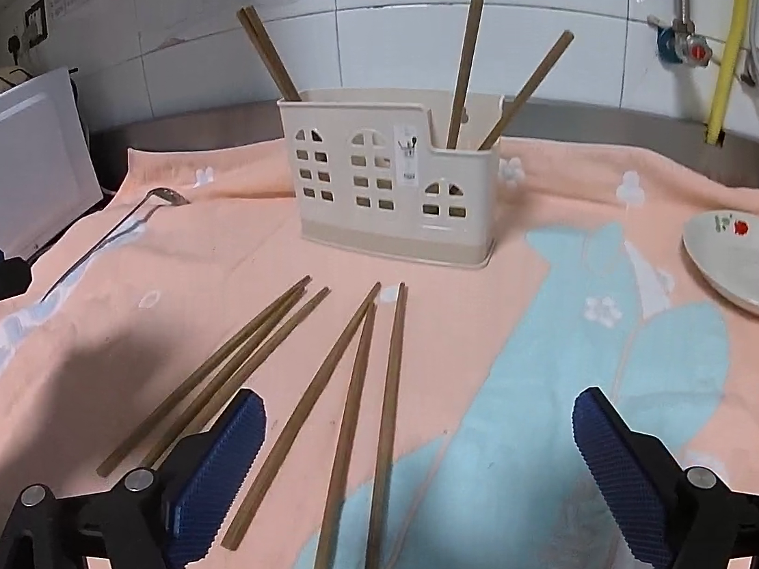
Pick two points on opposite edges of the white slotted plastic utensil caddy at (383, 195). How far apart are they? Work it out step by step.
Real size ≈ 15.4 cm
Edges: (379, 254), (391, 89)
Size in pixels = √((391 - 379)² + (254 - 89)²) = 165 px
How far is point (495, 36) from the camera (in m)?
0.40
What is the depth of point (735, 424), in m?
0.21
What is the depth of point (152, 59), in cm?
47.4
